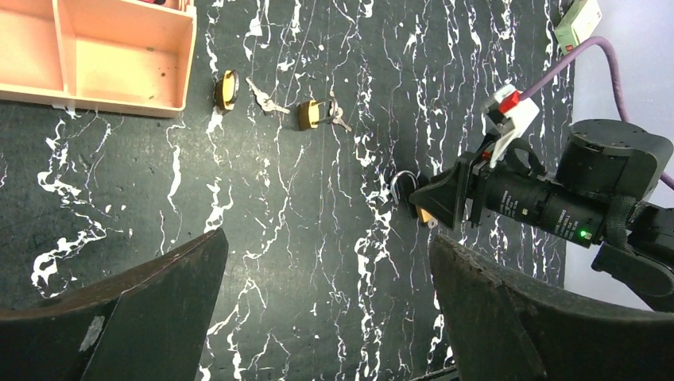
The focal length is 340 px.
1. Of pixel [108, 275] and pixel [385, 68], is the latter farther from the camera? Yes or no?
yes
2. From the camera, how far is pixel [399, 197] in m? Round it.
0.48 m
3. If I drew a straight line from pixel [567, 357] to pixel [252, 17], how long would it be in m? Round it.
0.39 m
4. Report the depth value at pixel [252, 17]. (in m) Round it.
0.36 m
